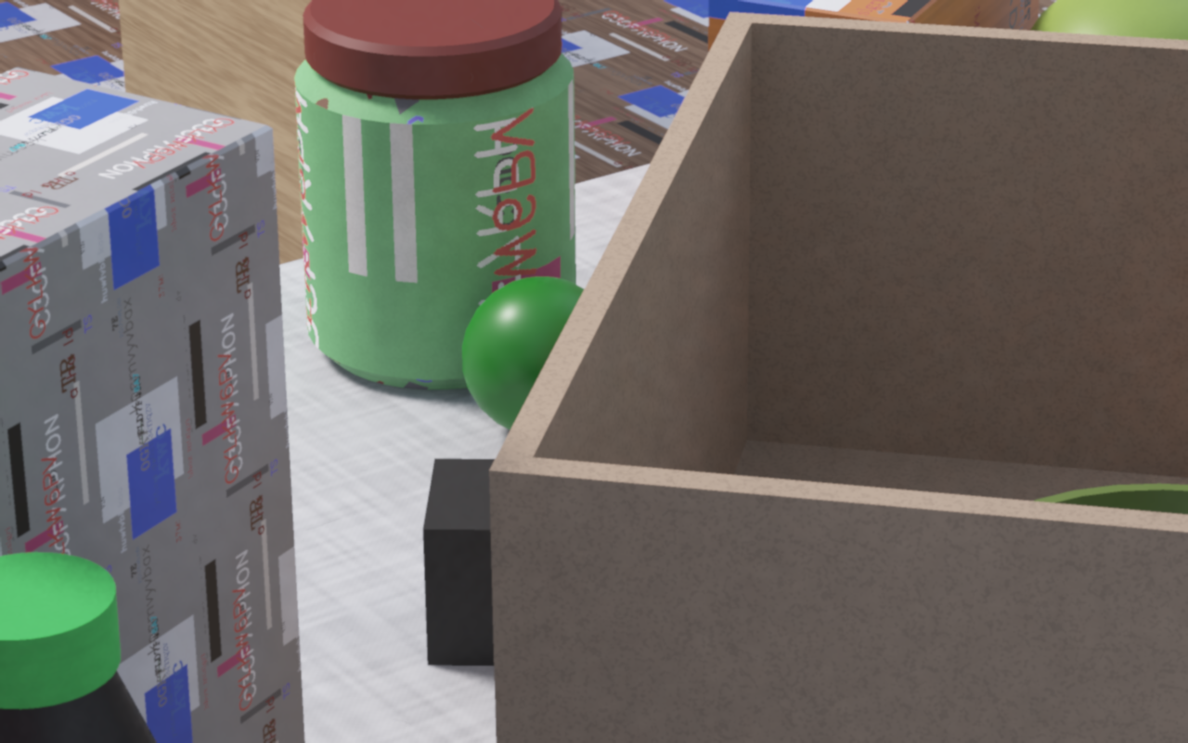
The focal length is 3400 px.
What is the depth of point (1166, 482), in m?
0.88
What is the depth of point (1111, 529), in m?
0.61
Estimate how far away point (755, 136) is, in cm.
86.6
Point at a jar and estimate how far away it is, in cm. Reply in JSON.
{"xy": [429, 174], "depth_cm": 90.6}
